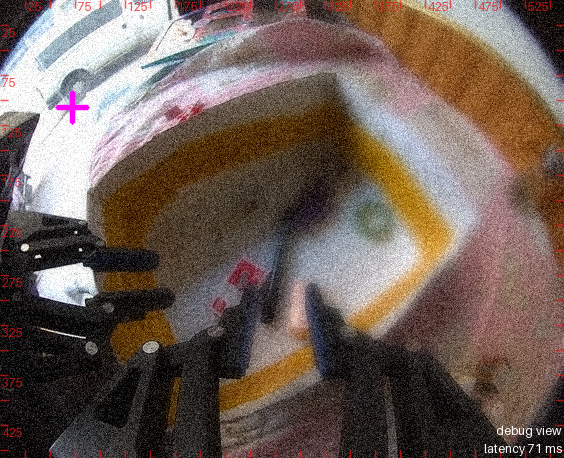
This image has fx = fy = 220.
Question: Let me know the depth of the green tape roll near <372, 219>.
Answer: 25.8 cm.

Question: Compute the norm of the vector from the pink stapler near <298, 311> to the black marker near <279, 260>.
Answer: 6.4 cm.

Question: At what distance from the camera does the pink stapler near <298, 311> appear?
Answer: 19.1 cm.

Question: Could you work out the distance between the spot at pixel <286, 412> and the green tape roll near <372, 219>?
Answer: 25.5 cm.

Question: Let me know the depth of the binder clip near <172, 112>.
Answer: 35.5 cm.

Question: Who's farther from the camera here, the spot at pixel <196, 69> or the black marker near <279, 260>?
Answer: The spot at pixel <196, 69>.

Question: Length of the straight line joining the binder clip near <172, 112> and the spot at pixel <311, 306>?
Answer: 44.2 cm.

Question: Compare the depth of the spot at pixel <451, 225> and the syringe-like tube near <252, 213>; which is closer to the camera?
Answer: The spot at pixel <451, 225>.

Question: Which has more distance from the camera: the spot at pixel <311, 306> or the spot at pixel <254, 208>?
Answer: The spot at pixel <254, 208>.

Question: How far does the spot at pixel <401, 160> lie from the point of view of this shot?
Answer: 19.7 cm.

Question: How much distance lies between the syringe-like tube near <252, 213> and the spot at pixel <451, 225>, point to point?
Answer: 22.6 cm.

